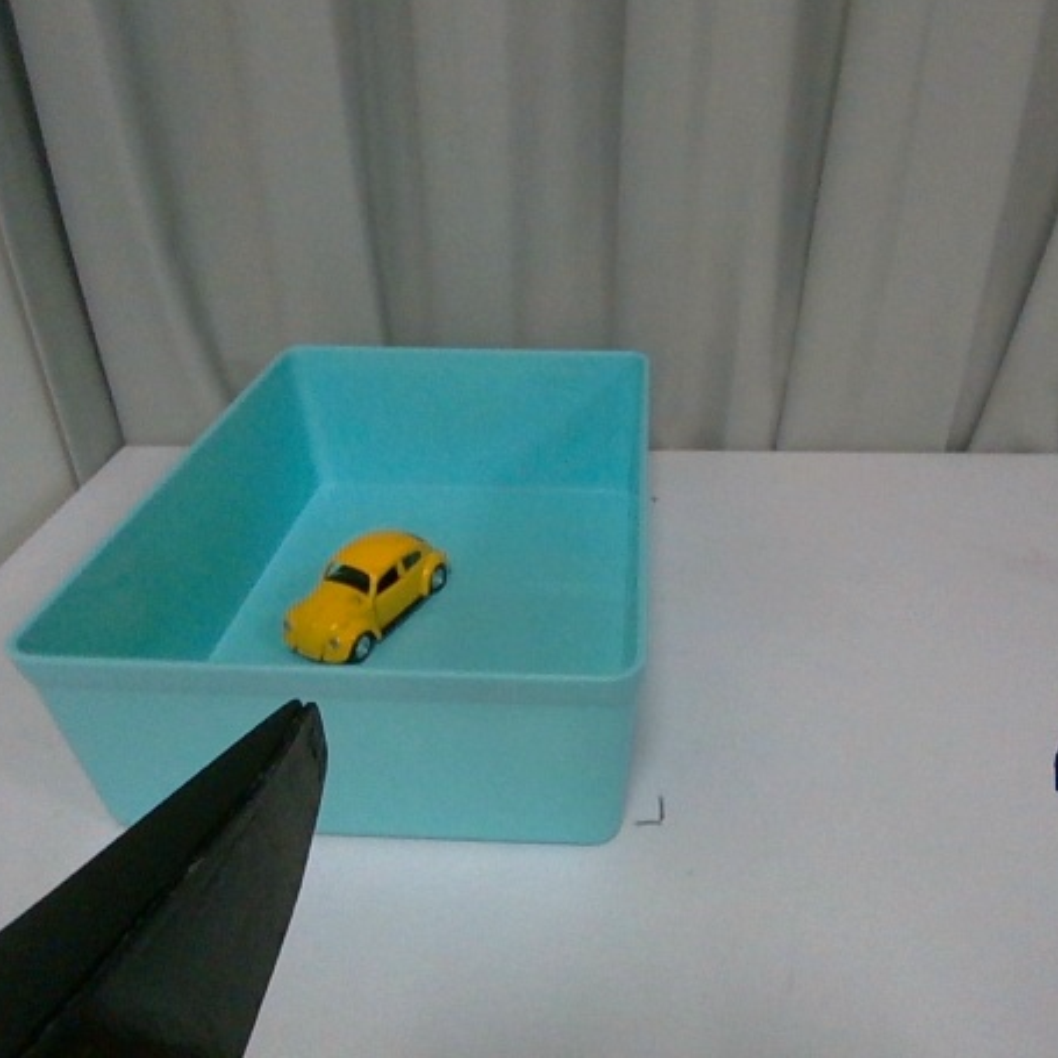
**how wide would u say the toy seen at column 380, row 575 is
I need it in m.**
Maybe 0.047m.

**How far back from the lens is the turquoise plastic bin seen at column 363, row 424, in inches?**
It's about 24.3in away.

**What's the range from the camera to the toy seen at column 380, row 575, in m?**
Close to 0.488m.

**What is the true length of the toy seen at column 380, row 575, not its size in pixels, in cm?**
It comes to about 8.9cm.

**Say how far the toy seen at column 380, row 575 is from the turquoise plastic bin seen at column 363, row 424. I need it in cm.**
I'd say 16.4cm.

